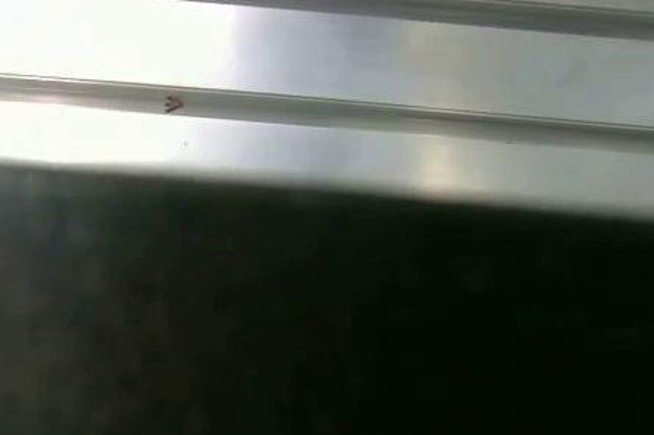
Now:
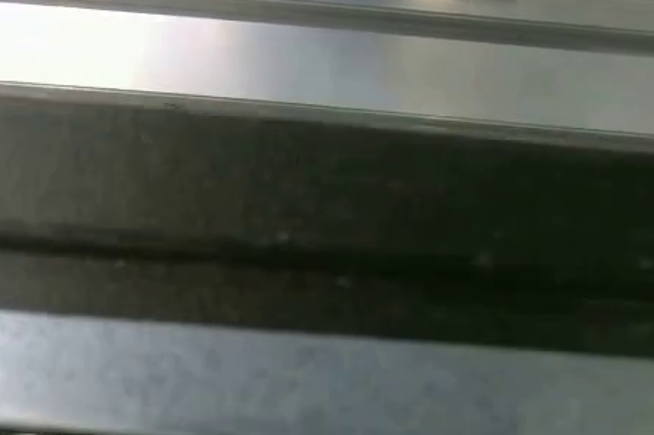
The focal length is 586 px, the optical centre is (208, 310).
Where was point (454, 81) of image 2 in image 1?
[475, 71]
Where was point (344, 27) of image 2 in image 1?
[356, 12]
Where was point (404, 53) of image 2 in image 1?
[421, 40]
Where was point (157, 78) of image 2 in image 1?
[155, 67]
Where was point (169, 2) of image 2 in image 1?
out of view
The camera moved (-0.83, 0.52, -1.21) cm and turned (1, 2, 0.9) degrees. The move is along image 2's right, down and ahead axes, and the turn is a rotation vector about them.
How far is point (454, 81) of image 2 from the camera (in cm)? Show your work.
Same point in image 1: (475, 71)
Lens distortion: small
Without the rotation = (475, 71) rotated by (-1, -2, -0.9) degrees = (445, 82)
Shift in x = 445 - 454 = -9 px, too small to triangulate
Estimated depth ≈ 21.9 cm
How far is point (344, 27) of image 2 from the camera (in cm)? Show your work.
Same point in image 1: (356, 12)
Lens distortion: small
Without the rotation = (356, 12) rotated by (-1, -2, -0.9) degrees = (329, 25)
Shift in x = 329 - 344 = -15 px
Pixels from centre = 329 - 208 = 121 px
Depth = (focal length × move right - pixels from centre × move ahead) / shift = (586 × (-0.83) - 121 × (-1.21)) / (-15) = (-486.38 - (-146.41)) / (-15) = -339.97 / (-15) = 22.7 cm
